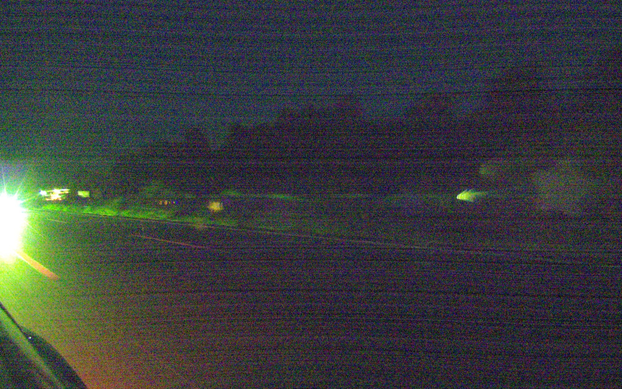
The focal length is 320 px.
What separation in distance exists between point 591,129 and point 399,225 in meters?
26.0

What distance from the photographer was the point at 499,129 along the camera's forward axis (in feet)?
97.3

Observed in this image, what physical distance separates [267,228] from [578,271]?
39.2ft

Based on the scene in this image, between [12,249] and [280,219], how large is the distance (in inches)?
386

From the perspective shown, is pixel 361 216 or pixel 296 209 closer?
pixel 361 216

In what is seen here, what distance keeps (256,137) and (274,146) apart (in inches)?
344

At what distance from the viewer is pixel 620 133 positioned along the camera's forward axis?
2551 cm

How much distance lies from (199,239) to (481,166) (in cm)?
2852

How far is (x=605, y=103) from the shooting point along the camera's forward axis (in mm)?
28277

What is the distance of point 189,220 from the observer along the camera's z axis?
21.0 meters

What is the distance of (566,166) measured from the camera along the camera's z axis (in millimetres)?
27682

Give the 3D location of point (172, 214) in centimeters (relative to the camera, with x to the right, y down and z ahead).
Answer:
(-942, 146, 2283)

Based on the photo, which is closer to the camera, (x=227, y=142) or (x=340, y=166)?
(x=340, y=166)

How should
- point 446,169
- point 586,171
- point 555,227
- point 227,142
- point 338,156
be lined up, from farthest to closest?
1. point 227,142
2. point 338,156
3. point 446,169
4. point 586,171
5. point 555,227

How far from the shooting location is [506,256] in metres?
7.51

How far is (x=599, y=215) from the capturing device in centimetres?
854

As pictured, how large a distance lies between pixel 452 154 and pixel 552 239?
2630 centimetres

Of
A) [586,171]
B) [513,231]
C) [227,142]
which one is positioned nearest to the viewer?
[513,231]

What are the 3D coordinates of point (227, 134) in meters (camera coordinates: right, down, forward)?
(-15.02, -10.93, 61.46)

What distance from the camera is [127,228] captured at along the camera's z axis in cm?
1725

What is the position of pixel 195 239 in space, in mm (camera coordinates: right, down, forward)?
(-4075, 1632, 11870)

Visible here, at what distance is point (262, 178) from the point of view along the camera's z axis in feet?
172
